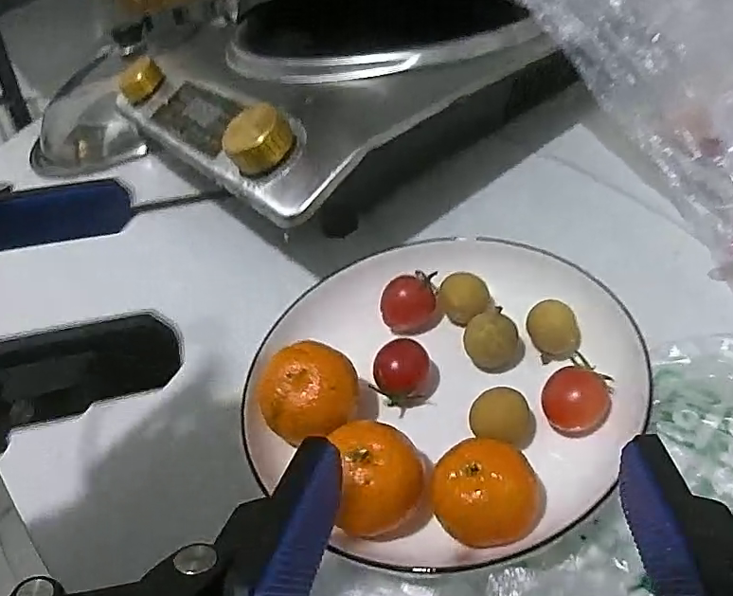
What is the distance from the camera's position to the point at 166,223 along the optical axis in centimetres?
43.5

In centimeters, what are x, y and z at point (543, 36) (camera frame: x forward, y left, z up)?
(36.9, -11.9, 18.6)

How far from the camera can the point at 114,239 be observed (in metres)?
0.438

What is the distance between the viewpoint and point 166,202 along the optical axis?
455 millimetres

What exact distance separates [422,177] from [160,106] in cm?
22.2

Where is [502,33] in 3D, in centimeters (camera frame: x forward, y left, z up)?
(36.2, -8.7, 18.1)

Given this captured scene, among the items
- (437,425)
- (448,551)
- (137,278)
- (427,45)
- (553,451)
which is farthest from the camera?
(137,278)

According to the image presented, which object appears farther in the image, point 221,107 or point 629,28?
point 221,107

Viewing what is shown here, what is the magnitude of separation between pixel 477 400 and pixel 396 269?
95 mm

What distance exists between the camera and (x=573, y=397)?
0.223 m

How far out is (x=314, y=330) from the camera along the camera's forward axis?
29.2 centimetres

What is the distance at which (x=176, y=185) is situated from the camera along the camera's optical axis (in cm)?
47.3

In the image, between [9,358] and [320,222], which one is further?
[320,222]

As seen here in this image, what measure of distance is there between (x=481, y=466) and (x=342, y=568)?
0.244 ft

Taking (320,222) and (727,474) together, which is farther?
(320,222)

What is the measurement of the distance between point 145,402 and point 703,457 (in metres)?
0.285

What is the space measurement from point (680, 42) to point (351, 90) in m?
0.199

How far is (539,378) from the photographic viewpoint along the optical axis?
25.8 centimetres

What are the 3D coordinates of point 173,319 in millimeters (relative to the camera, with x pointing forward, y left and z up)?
(354, 122, -14)

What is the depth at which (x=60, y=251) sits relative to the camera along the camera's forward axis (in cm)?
44.4

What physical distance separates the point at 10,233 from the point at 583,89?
46.3cm

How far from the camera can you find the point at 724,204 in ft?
0.952

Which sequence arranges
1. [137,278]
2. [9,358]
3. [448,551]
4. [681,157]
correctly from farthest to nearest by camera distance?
[137,278]
[681,157]
[448,551]
[9,358]
